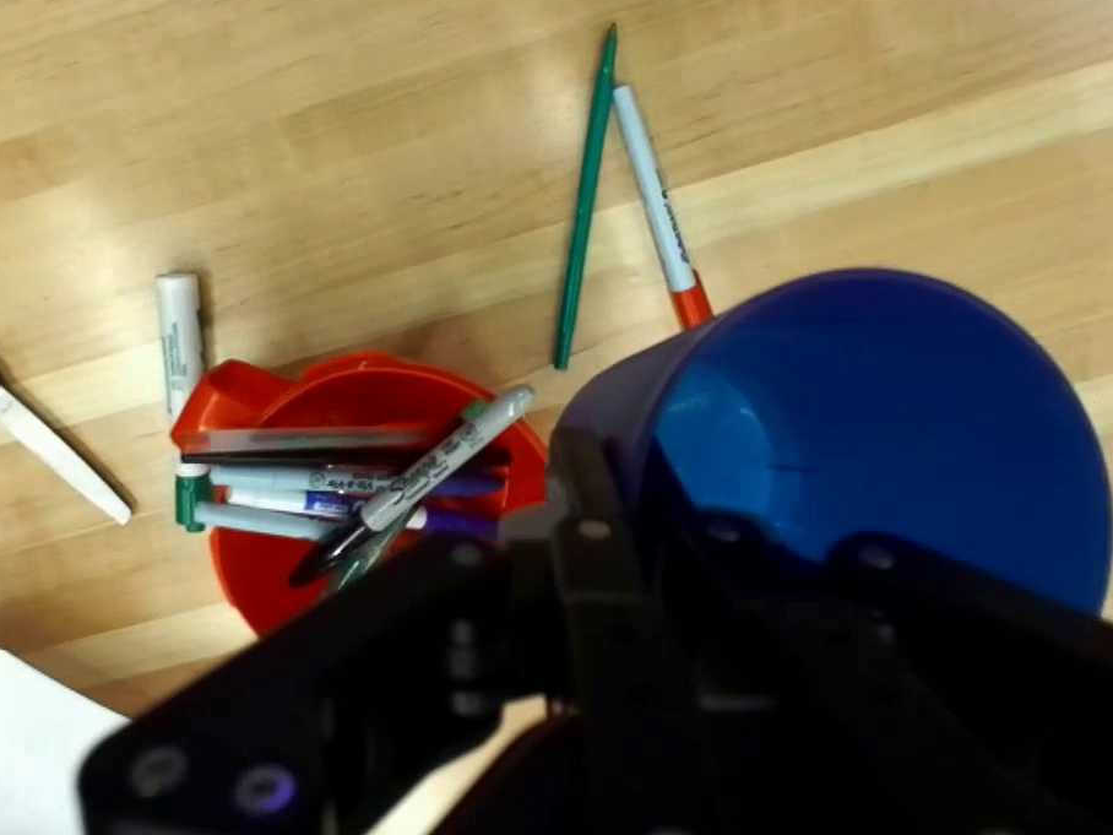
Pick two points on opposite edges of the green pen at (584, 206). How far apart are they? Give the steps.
Physical size ≈ 14.6 cm
Endpoints: (558, 369), (614, 25)
Size in pixels = √((614 - 558)² + (369 - 25)²) = 349 px
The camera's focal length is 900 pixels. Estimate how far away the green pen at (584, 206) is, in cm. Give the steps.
Distance = focal length × physical size / size in pixels = 900 × 14.6 / 349 = 37.7 cm
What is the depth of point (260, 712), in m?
0.090
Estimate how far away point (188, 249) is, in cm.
40.6
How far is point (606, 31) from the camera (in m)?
0.378
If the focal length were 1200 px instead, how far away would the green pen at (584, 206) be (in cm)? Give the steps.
Distance = focal length × physical size / size in pixels = 1200 × 14.6 / 349 = 50.2 cm
